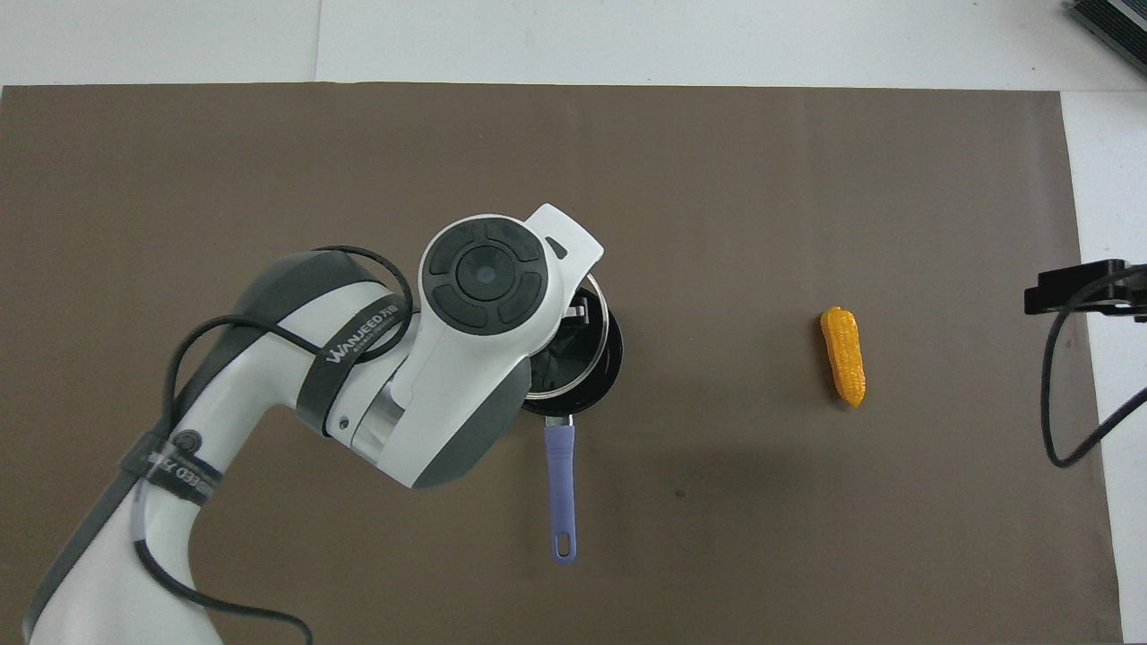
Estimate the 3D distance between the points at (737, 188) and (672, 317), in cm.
21.9
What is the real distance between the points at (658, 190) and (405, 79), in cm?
41.8
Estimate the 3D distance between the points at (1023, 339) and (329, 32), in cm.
112.5
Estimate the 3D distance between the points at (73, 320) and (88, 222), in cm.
14.3
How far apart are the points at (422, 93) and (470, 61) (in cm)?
8.8
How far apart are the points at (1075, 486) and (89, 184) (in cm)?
147.4
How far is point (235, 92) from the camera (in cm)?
92.9
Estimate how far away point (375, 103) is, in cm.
92.5
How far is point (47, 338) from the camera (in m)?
0.865
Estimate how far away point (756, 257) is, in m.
0.896
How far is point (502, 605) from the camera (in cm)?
82.4
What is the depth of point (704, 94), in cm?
93.2
